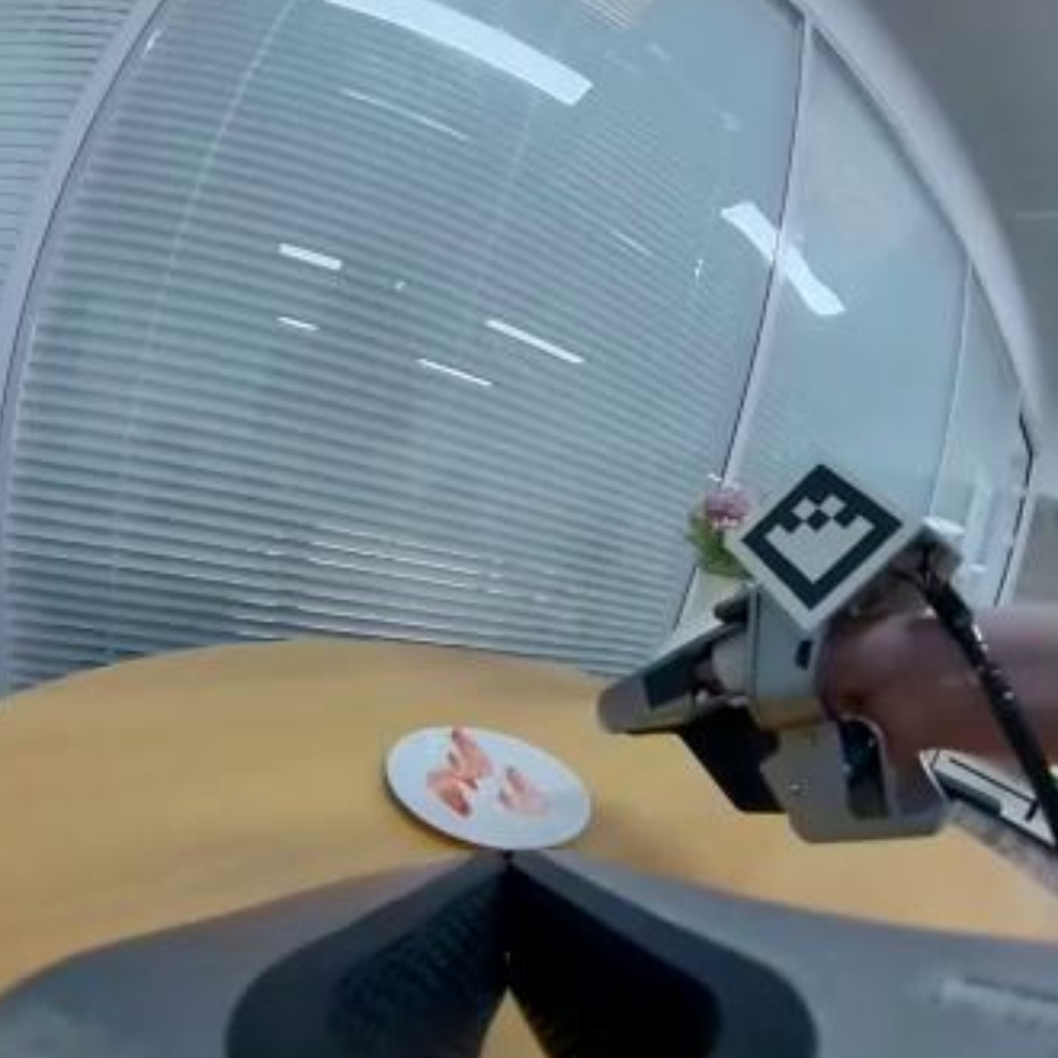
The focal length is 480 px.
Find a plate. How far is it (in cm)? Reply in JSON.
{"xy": [543, 815], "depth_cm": 32.4}
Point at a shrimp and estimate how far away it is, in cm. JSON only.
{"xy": [469, 767], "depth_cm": 35.8}
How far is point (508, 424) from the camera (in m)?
0.651
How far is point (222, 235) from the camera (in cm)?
44.5
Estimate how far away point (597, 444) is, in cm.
71.4
